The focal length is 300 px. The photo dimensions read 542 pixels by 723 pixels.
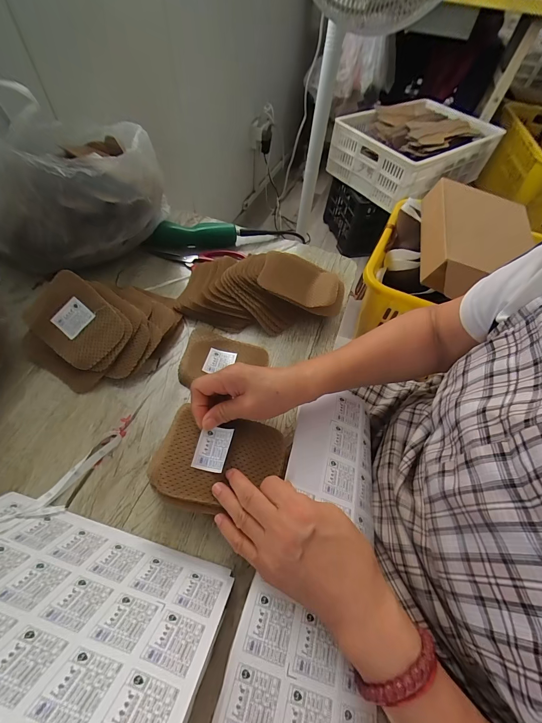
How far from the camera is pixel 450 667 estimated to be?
268 millimetres

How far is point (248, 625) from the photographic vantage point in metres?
0.24

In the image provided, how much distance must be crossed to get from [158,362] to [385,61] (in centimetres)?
219.2

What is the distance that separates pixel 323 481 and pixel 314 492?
0.055 feet

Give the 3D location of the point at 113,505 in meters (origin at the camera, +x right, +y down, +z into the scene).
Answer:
(-0.172, 0.157, 0.327)

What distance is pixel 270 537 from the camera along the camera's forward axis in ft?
0.78

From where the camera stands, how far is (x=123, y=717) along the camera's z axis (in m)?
0.17

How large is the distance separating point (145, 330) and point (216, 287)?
0.402ft

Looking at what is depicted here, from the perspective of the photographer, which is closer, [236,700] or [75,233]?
[236,700]

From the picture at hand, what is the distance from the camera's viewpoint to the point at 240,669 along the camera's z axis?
0.737 feet

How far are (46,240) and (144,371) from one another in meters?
0.26

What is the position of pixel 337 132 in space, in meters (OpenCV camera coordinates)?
(0.291, -0.992, 1.303)

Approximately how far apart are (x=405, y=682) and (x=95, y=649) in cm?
20.4

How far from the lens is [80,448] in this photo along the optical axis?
35.9 centimetres

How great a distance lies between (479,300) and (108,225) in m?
0.52

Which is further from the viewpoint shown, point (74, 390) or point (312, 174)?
point (312, 174)

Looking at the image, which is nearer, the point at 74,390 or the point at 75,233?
the point at 74,390

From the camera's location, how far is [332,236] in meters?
1.61

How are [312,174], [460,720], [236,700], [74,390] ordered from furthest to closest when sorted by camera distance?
[312,174]
[74,390]
[236,700]
[460,720]

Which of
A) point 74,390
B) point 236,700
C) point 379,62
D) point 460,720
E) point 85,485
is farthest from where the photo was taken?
point 379,62

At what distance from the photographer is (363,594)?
0.22 m

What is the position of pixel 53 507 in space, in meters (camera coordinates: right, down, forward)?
(-0.229, 0.154, 0.316)

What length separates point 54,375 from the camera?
0.41 m
